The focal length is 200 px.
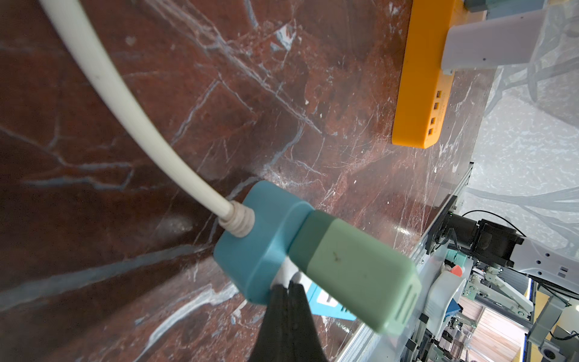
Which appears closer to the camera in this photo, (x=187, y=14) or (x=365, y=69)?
(x=187, y=14)

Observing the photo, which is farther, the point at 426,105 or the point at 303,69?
the point at 426,105

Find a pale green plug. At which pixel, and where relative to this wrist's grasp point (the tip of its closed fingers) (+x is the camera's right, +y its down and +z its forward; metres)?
[354, 272], offset (0.023, -0.020, -0.024)

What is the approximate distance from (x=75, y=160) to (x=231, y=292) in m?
0.093

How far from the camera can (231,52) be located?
85 mm

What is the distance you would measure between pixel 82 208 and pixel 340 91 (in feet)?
0.462

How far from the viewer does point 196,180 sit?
0.264 feet

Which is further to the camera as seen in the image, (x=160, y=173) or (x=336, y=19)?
(x=336, y=19)

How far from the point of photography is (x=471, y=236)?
1.570 feet

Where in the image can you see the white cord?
[131,115]

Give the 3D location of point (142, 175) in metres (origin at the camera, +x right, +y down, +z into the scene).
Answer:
(-0.054, -0.002, 0.075)

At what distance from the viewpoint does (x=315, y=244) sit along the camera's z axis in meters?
0.083

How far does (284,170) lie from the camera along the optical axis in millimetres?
122

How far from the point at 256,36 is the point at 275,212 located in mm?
74

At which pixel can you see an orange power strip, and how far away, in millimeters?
[420,87], 180 millimeters

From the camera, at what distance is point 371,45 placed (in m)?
0.148

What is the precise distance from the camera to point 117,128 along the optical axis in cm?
6.7

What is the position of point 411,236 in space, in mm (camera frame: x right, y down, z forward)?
(231, 99, 377)

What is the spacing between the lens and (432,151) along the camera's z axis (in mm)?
328
